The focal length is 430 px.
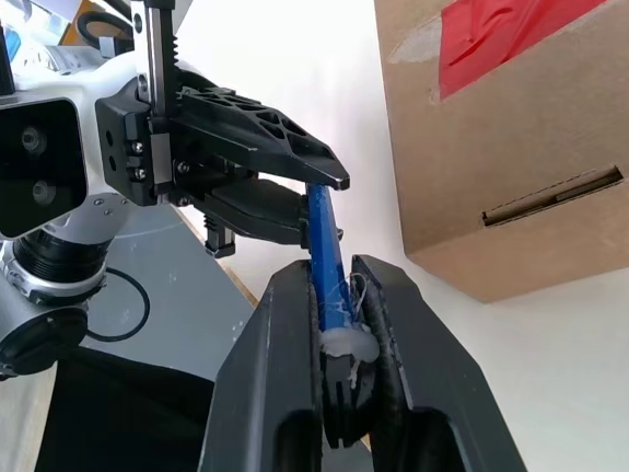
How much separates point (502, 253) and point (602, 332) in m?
0.062

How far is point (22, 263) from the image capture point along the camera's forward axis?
0.894 ft

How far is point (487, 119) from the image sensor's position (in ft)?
0.442

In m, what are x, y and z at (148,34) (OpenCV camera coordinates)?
(-0.056, -0.068, 0.143)

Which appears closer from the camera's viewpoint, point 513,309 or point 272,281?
point 272,281

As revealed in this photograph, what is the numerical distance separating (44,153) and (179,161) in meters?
0.046

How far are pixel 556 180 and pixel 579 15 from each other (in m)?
0.052

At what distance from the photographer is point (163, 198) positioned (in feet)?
0.550

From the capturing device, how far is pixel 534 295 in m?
0.187

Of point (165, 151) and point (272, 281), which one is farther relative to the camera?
point (165, 151)

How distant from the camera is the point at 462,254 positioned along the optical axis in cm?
14.1

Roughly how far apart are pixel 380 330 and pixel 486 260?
0.302ft

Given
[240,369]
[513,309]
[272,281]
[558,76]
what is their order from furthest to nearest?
[513,309]
[558,76]
[272,281]
[240,369]

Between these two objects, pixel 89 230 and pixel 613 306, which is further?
pixel 89 230

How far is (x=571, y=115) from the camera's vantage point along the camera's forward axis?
0.116 metres

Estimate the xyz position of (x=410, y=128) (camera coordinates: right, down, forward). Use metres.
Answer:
(0.035, -0.039, 0.156)

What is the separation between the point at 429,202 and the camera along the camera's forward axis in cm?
13.9

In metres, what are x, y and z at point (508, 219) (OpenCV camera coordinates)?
(0.055, -0.005, 0.123)

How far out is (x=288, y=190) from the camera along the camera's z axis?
169 millimetres

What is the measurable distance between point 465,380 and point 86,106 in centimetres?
16.5

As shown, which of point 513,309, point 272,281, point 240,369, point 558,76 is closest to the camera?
point 240,369

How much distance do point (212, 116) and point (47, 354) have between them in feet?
0.804

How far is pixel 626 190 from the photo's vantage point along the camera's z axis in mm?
109
